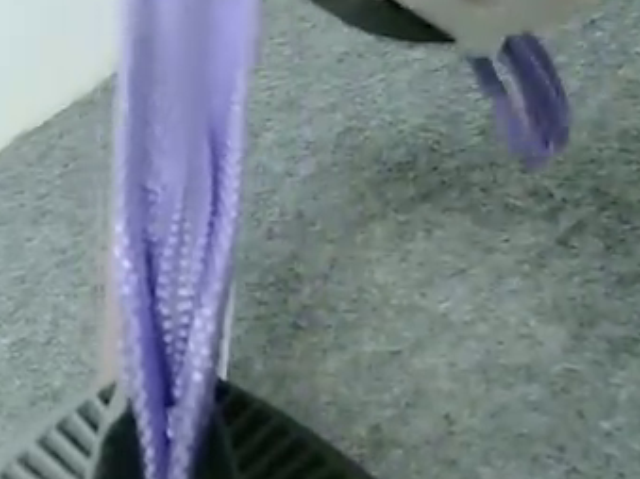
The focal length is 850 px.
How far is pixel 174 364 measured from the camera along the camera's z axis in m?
0.12

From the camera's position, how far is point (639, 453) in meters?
0.29

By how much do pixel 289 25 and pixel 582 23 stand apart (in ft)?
0.60

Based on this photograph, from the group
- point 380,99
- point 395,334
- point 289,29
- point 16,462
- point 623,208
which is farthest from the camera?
point 289,29

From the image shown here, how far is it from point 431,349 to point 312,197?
119 mm

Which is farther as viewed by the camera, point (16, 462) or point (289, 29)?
point (289, 29)

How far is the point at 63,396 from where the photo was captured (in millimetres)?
357

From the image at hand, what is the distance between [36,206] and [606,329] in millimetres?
308

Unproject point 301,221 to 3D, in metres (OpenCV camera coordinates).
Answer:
(-0.009, -0.009, 0.415)

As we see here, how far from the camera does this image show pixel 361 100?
0.48 metres

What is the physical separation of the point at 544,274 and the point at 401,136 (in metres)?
0.12

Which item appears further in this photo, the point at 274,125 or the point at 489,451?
the point at 274,125

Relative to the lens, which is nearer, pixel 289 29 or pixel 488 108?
pixel 488 108

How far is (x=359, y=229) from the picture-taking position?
15.82 inches

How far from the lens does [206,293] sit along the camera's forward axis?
0.12 m

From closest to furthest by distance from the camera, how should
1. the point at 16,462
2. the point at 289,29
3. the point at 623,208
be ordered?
1. the point at 16,462
2. the point at 623,208
3. the point at 289,29

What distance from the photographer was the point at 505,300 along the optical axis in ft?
1.15

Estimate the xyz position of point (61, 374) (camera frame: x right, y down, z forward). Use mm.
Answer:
(-115, 60, 369)

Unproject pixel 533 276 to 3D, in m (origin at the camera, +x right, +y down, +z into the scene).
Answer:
(0.085, 0.015, 0.358)

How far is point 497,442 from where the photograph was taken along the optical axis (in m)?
0.30

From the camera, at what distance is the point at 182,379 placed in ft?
0.38

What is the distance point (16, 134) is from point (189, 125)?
449 mm
